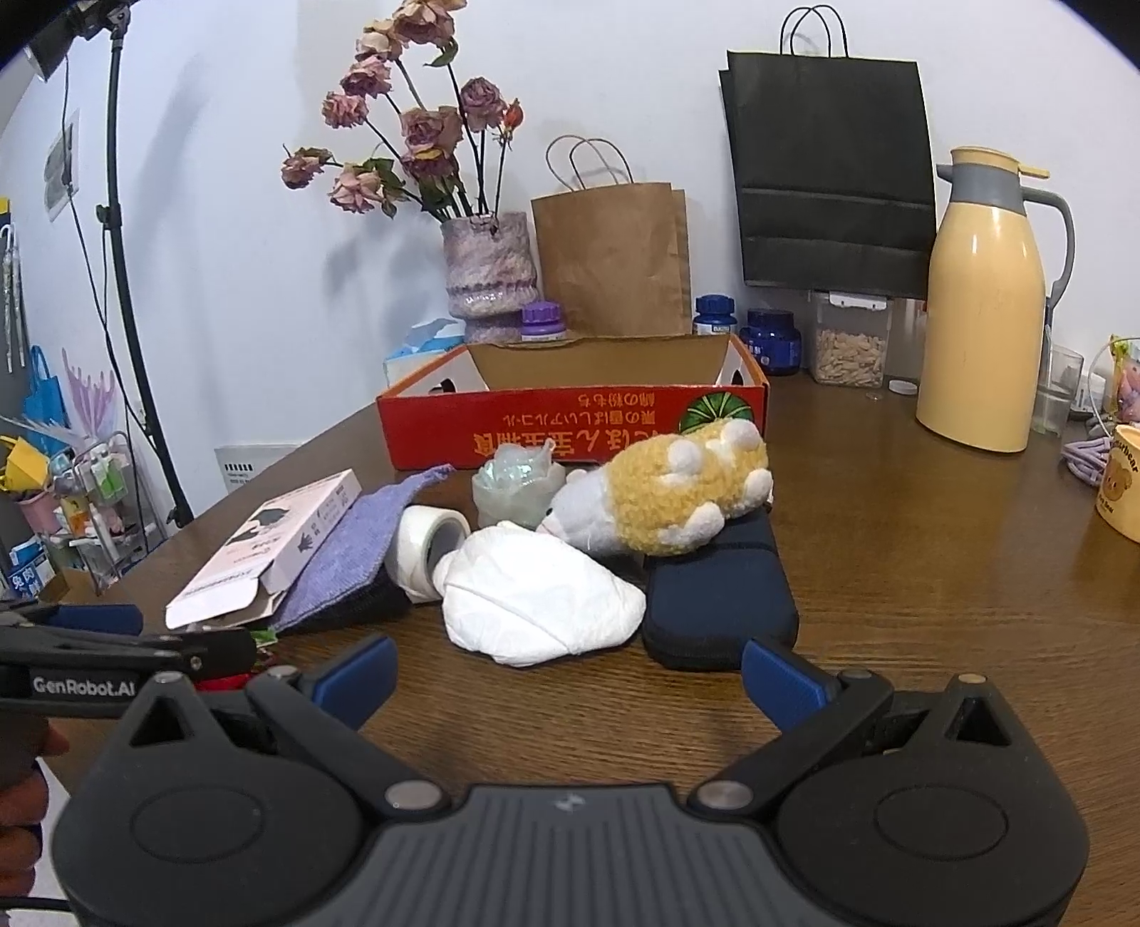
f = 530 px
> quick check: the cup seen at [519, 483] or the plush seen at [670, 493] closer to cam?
The plush
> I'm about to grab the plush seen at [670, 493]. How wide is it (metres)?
0.057 metres
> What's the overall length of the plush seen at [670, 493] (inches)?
5.2 inches
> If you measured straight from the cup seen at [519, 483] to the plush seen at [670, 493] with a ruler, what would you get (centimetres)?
10.4 centimetres
